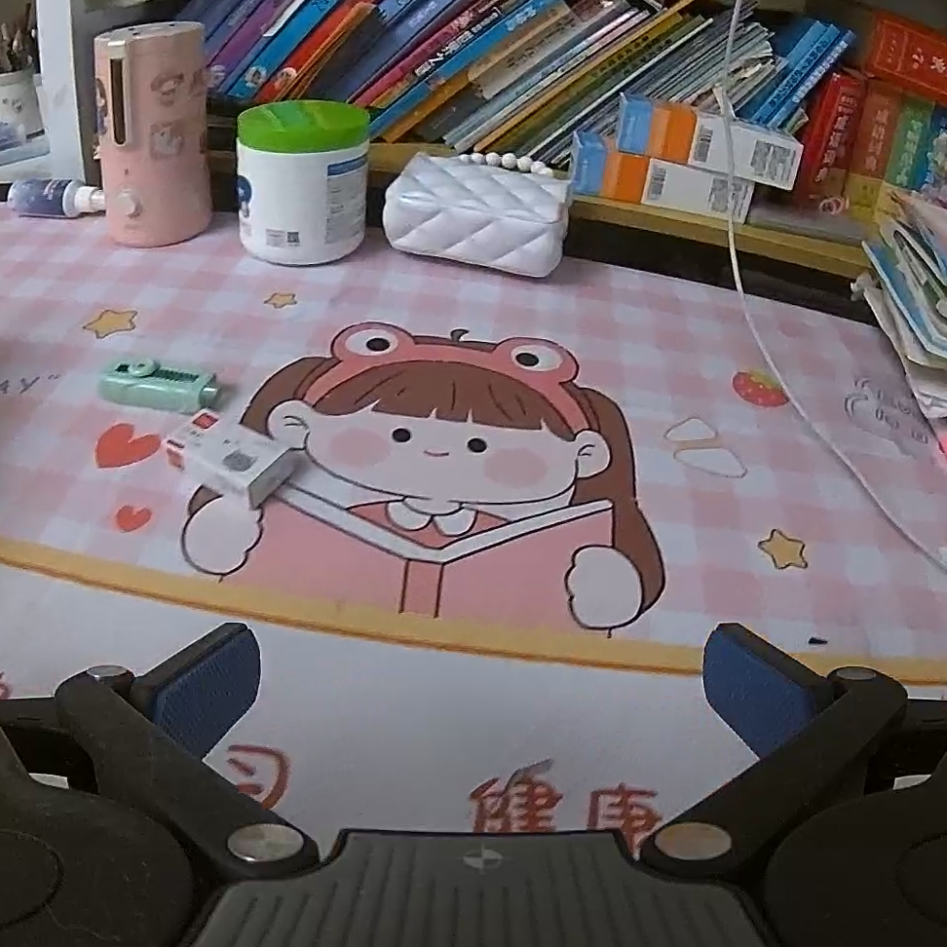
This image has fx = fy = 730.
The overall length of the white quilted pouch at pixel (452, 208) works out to 0.125m.
